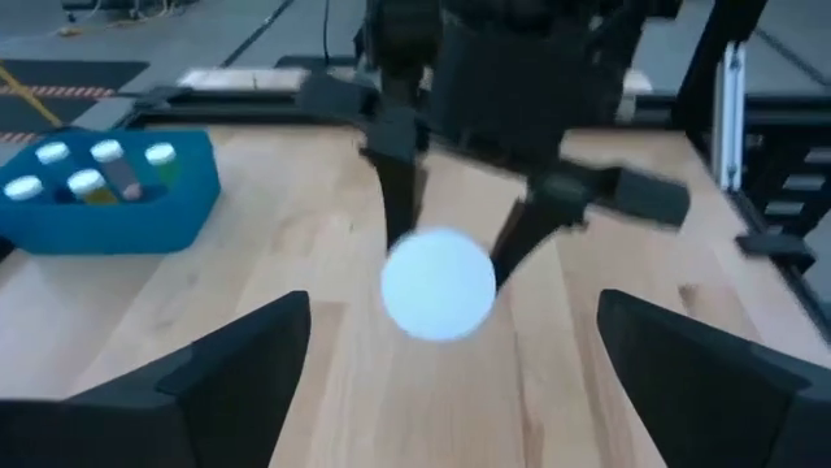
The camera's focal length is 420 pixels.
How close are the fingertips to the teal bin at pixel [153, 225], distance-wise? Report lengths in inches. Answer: roughly 14.4 inches
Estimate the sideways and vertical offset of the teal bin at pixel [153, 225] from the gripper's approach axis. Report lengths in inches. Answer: In the end effector's frame, pointing the fingers straight at the teal bin at pixel [153, 225] calls for a shift of 9.8 inches to the left and 2.5 inches down.
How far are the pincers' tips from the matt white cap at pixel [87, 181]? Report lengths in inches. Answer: The fingertips are 16.8 inches from the matt white cap at pixel [87, 181].
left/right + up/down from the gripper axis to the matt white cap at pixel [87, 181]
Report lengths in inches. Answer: The alignment correction needed for the matt white cap at pixel [87, 181] in gripper coordinates is 12.5 inches to the left and 1.1 inches down.
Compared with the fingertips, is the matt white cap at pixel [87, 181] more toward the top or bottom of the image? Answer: The matt white cap at pixel [87, 181] is nearer the top of the image than the fingertips.
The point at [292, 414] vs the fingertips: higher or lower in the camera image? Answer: The point at [292, 414] is lower in the camera image.
